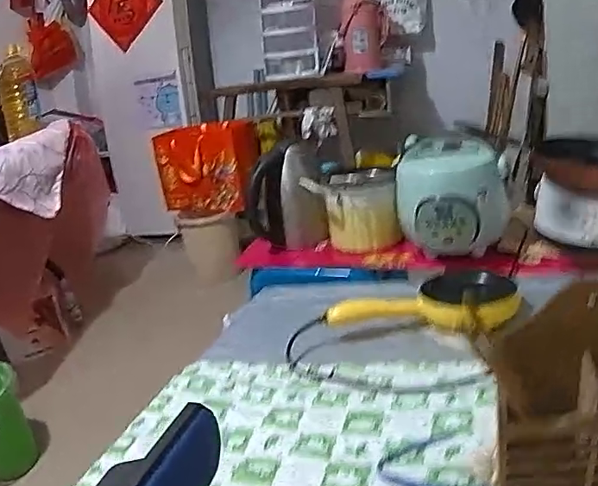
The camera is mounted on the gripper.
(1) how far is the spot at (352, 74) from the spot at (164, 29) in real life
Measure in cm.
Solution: Approximately 93.6 cm.
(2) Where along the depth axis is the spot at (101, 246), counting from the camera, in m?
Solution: Estimated at 2.726 m.
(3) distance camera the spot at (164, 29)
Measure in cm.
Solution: I'd say 228.2 cm.
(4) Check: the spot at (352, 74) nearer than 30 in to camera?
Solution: No.
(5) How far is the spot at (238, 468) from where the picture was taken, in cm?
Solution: 49.7 cm, roughly.
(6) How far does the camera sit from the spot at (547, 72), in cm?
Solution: I'd estimate 205.6 cm.
